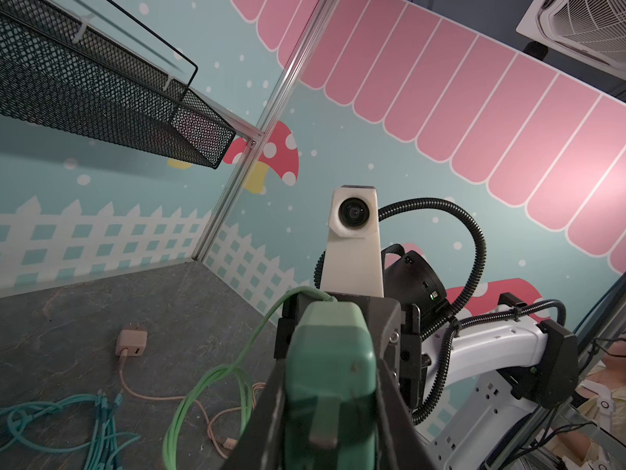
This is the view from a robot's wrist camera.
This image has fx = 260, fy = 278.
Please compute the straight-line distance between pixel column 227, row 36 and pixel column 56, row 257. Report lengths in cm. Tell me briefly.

Around 55.7 centimetres.

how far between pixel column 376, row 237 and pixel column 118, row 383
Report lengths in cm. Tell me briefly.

49.8 centimetres or so.

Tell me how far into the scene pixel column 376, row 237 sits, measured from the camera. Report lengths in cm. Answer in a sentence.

The depth is 18.0 centimetres.

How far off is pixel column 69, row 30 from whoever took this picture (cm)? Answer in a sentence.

Its depth is about 35.9 centimetres.

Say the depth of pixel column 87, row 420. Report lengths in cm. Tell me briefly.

Approximately 39.1 centimetres.

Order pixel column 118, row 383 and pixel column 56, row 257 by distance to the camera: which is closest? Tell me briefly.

Looks like pixel column 118, row 383.

